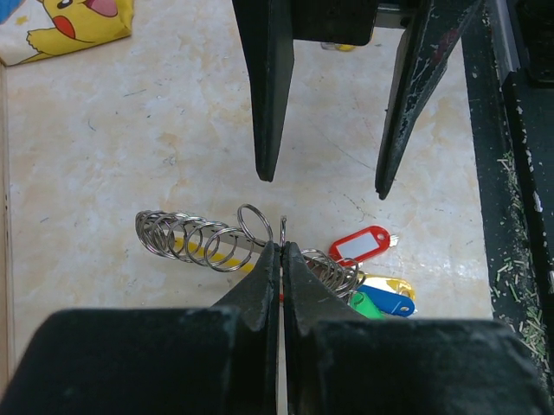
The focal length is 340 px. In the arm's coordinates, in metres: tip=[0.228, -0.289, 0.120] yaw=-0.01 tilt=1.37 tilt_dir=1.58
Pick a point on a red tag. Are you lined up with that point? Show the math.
Red tag: pixel (368, 242)
Going straight down, the gripper lands at: (304, 304)
Offset right in the image ≈ 0.051 m
Offset up in the image ≈ 0.046 m
Image right, in the arm's axes = (cos(yaw), sin(yaw)) = (cos(-0.01), sin(-0.01)) = (1.000, -0.010)
Image up, in the arm's axes = (-sin(yaw), cos(yaw)) = (0.010, 1.000)
Move = offset right * image right + offset up * image up = 0.051 * (1.000, -0.010) + 0.046 * (0.010, 1.000) = (0.051, 0.045) m
Target = tip + move = (0.228, -0.289) + (0.051, 0.045) = (0.279, -0.244) m
Distance to move = sqrt(0.051^2 + 0.045^2) = 0.068 m
Lined up (within 0.02 m)? 0.068 >= 0.02, so no
